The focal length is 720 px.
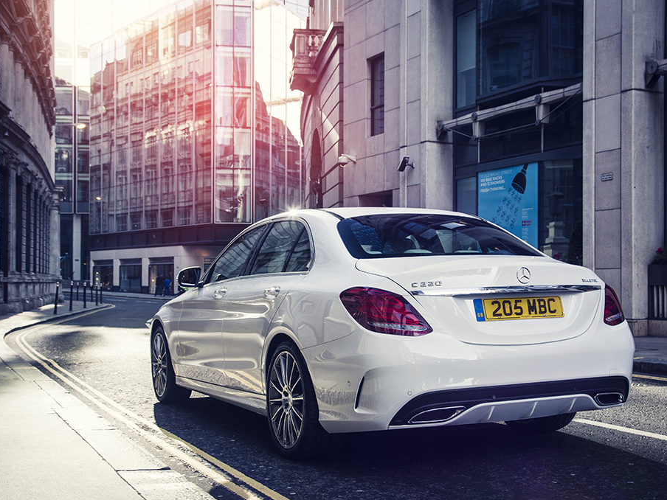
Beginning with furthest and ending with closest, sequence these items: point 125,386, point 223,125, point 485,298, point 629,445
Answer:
point 223,125
point 125,386
point 629,445
point 485,298

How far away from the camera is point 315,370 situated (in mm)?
4097

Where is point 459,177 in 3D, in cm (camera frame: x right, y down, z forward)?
(342, -198, 1962)

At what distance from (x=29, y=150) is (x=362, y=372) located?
1304 inches

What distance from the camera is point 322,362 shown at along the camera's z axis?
403cm

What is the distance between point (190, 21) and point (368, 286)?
5930 cm

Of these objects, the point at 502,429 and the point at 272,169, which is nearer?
the point at 502,429

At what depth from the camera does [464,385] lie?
3.72m

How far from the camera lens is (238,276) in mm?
5537

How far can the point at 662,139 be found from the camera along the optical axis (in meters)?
13.9

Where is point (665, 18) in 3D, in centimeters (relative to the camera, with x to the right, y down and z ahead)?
(649, -452, 1399)

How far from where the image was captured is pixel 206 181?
56957mm

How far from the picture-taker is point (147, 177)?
204ft

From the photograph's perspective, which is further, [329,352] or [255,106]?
[255,106]

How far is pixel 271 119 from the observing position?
196 ft

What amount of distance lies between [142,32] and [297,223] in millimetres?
63492

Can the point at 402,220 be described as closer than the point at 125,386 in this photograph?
Yes

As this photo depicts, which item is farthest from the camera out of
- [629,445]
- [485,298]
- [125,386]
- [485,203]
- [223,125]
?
[223,125]

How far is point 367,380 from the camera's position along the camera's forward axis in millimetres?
3741

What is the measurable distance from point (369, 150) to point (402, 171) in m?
2.60

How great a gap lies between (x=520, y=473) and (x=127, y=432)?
9.76 ft

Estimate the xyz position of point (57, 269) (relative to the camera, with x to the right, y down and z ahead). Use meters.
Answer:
(-17.75, 1.26, 46.91)

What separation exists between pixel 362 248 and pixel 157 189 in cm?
5895
